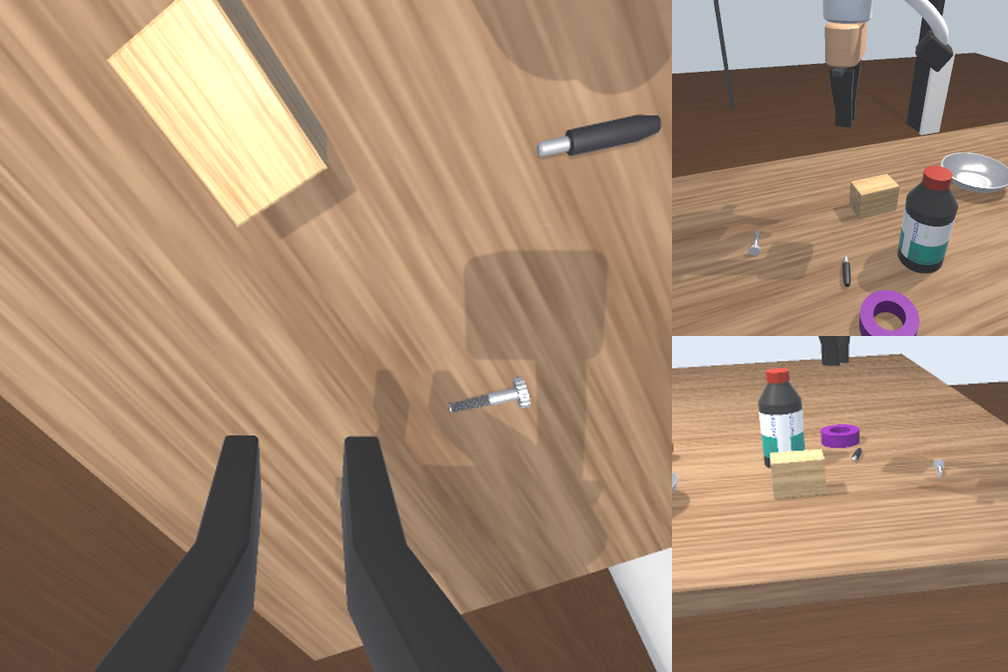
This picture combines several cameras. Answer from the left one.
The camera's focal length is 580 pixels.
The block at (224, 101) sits 170 mm from the camera.
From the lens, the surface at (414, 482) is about 324 mm away.
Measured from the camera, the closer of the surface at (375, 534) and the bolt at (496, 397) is the surface at (375, 534).
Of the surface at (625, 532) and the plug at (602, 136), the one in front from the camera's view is the plug at (602, 136).
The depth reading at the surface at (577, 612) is 1995 mm.
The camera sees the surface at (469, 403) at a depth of 282 mm.
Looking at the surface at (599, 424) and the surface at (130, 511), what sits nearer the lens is the surface at (599, 424).
